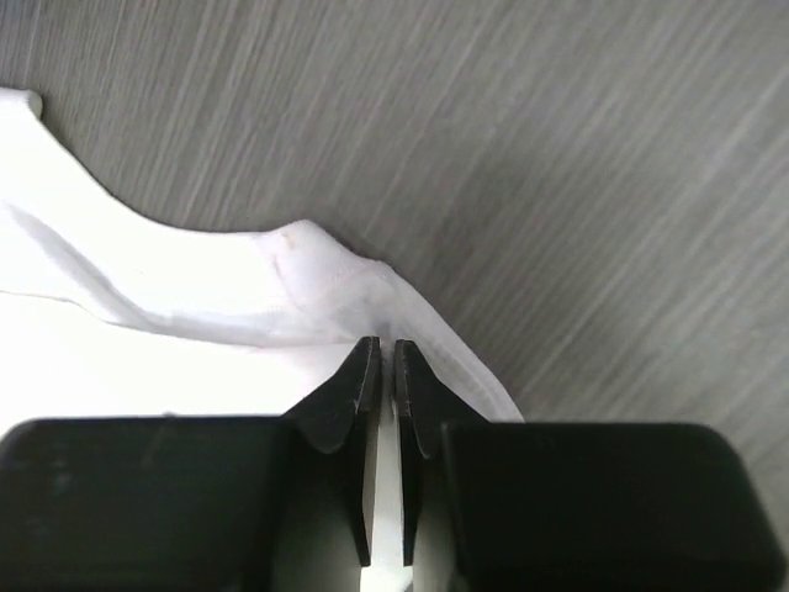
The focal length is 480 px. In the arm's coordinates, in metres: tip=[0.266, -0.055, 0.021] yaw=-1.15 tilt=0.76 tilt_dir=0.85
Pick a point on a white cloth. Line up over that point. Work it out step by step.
White cloth: pixel (132, 315)
Where the gripper would land: (396, 346)
Offset right in the picture ~ -0.108 m
Offset up in the picture ~ 0.001 m
Picture right, in the arm's axes = (cos(yaw), sin(yaw)) = (cos(-1.15), sin(-1.15)) = (0.408, -0.913)
Picture up, in the arm's axes = (-sin(yaw), cos(yaw)) = (0.913, 0.408)
Move = offset right * picture right + offset up * picture up = -0.108 * (0.408, -0.913) + 0.001 * (0.913, 0.408) = (-0.043, 0.099) m
New position = tip + move = (0.266, -0.055) + (-0.043, 0.099) = (0.223, 0.044) m
Distance to move = sqrt((-0.043)**2 + 0.099**2) = 0.108 m
Lined up already (within 0.02 m)? 0.108 >= 0.02, so no
